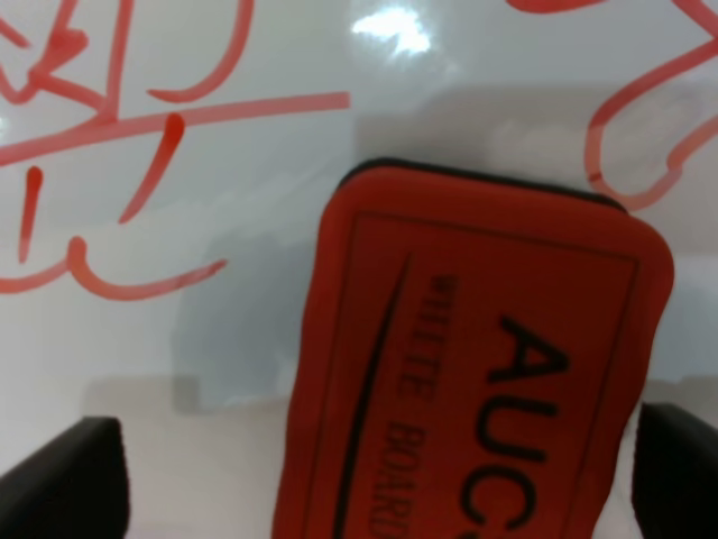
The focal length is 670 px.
Depth to point (624, 405), please. No need to be exact.
~117 mm

What's the distance between point (226, 37) and point (678, 191)? No need to be exact.
~90 mm

What's the depth of point (549, 328) in this frame? No need to be exact.
~115 mm

Say the depth of point (226, 37). No need to be exact.
~127 mm

Any idea how far point (79, 47) is from point (380, 368)? No need to be exact.
~83 mm

Estimate how far from the lens point (678, 191) is. No need to be exact.
~129 mm

